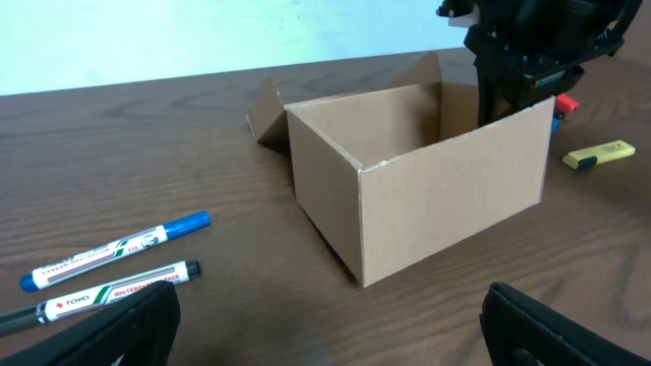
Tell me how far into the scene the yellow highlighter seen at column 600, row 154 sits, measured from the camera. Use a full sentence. The camera sees the yellow highlighter seen at column 600, row 154 at a depth of 16.5 in.
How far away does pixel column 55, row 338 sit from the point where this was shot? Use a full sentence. The camera sees pixel column 55, row 338 at a depth of 2.5 in.
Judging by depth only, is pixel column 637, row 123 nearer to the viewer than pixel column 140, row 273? no
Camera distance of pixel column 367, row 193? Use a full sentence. Pixel column 367, row 193 lies at roughly 8.2 in from the camera.
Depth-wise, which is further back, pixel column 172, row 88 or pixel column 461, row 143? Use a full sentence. Between pixel column 172, row 88 and pixel column 461, row 143, the object deeper in the scene is pixel column 172, row 88.
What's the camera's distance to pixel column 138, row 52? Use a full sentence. Along the camera's viewing axis, pixel column 138, row 52 is 20.0 in out.
